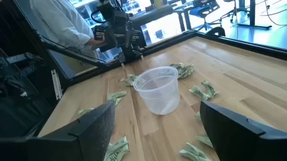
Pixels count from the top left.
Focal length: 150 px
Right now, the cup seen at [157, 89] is 18.4 centimetres from the gripper tips.
